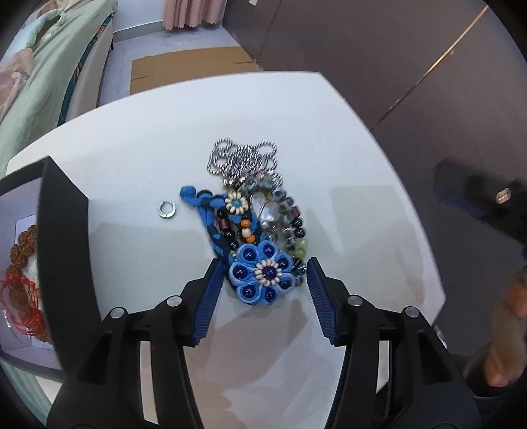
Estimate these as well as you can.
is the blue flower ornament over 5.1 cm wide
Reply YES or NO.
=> NO
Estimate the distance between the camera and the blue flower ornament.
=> 11.0 cm
